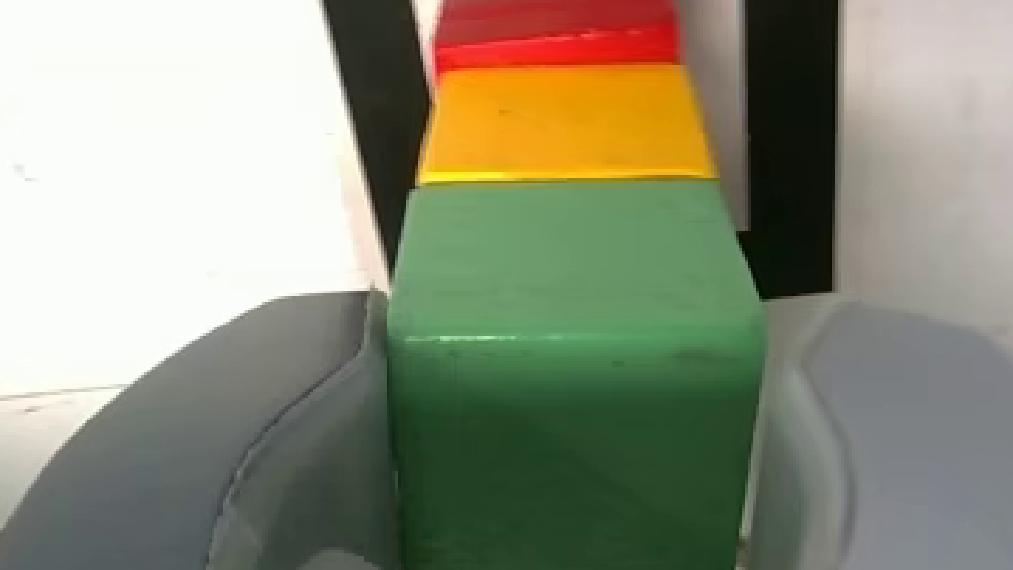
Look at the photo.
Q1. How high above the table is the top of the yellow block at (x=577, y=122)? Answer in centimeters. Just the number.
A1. 8.3

